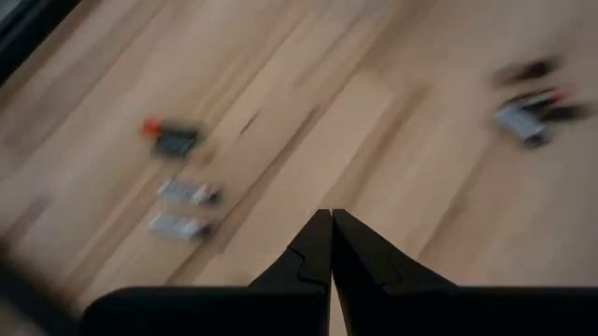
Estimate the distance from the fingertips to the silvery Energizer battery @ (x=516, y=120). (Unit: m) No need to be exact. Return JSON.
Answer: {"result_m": 0.25}
